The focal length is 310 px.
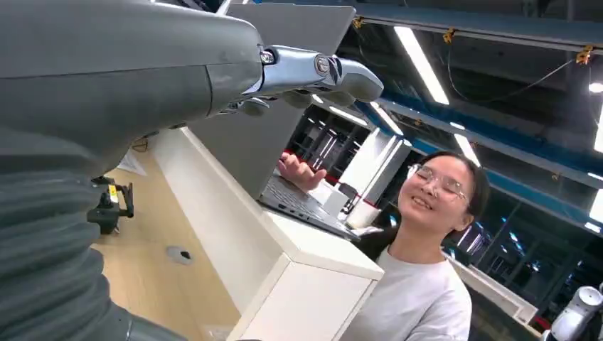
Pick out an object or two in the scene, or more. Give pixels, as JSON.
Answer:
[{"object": "white box", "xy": [306, 283]}, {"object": "open laptop", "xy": [299, 202]}]

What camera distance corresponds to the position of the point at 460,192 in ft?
2.15
